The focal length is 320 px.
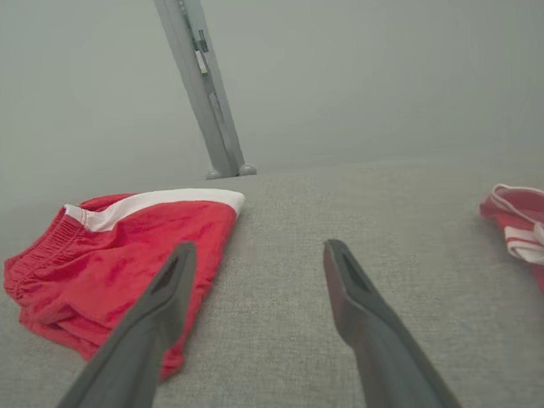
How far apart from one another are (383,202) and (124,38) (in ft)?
1.779

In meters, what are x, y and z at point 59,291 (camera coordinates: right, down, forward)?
(-0.139, 0.057, 0.197)

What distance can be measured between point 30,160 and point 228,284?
780 mm

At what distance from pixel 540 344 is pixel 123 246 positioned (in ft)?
0.840

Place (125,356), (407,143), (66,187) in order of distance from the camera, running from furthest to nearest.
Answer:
(66,187)
(407,143)
(125,356)

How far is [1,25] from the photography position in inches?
22.41

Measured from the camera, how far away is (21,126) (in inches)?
26.99

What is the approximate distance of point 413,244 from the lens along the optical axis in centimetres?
20.7

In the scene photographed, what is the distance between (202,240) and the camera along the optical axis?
23.4cm

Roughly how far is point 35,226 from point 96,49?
0.369 meters

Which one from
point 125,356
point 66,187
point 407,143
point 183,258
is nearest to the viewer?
point 125,356

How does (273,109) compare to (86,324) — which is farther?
(273,109)

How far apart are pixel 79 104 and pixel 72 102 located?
18 millimetres

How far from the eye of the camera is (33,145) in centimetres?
71.0

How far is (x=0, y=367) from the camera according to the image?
195mm

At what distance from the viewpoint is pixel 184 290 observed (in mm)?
91

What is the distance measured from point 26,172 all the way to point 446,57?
0.925m

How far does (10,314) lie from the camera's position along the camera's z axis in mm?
241

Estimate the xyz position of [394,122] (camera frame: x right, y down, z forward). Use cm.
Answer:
(20.8, -14.0, 56.0)

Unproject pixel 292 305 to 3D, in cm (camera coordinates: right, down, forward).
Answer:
(1.2, 6.0, 18.6)

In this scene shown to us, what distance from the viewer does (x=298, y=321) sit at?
0.175 metres

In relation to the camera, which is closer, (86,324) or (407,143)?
(86,324)
